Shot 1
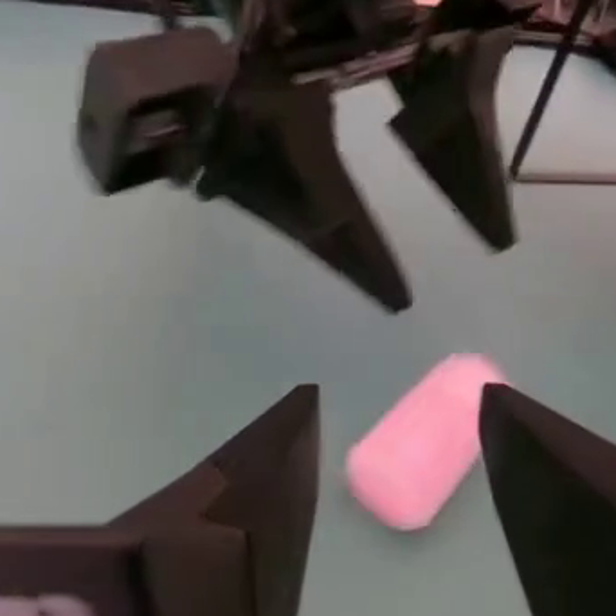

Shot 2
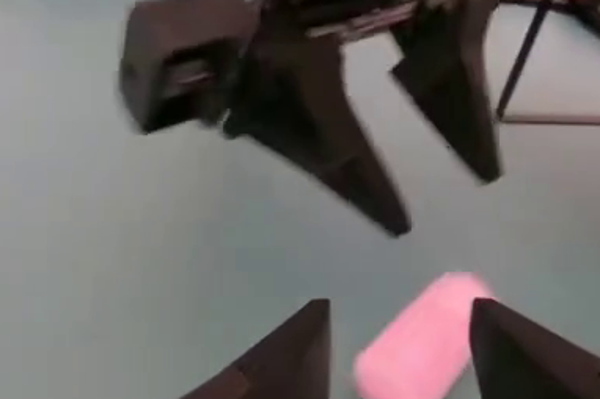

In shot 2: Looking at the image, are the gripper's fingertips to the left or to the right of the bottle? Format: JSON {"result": "left"}
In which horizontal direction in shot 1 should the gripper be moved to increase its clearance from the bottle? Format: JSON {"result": "left"}
